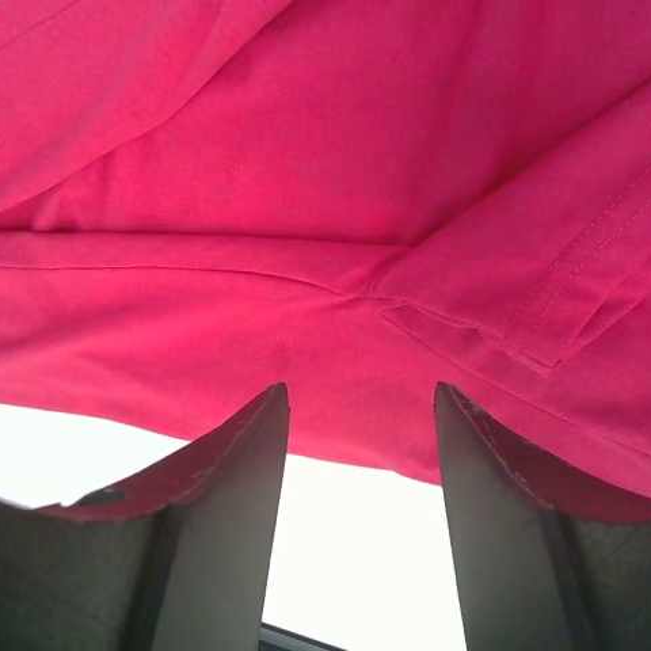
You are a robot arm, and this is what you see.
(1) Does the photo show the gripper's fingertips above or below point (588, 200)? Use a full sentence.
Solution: In the photo, the gripper's fingertips are below point (588, 200).
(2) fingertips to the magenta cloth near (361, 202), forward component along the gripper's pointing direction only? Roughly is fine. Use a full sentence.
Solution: The axial distance from the jaws to the magenta cloth near (361, 202) is 9 centimeters.
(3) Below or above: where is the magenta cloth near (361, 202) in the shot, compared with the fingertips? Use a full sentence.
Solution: In the shot, the magenta cloth near (361, 202) is above the fingertips.
